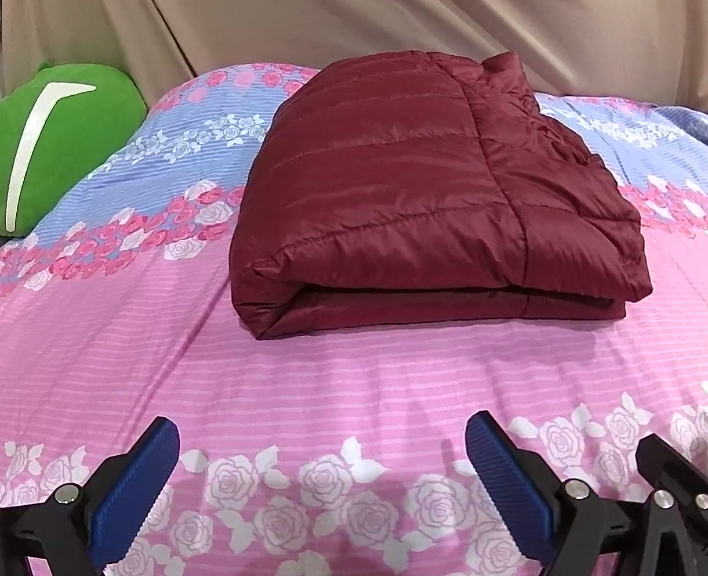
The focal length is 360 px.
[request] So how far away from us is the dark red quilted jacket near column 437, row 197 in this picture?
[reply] Estimated at 15.8 centimetres.
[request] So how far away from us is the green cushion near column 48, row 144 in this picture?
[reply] Estimated at 34.9 centimetres.
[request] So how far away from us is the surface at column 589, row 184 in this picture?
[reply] Estimated at 16.7 centimetres.
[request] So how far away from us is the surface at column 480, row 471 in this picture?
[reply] Estimated at 9.7 centimetres.
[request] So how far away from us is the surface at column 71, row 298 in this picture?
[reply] Estimated at 22.7 centimetres.
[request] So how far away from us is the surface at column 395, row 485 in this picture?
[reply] Estimated at 12.0 centimetres.
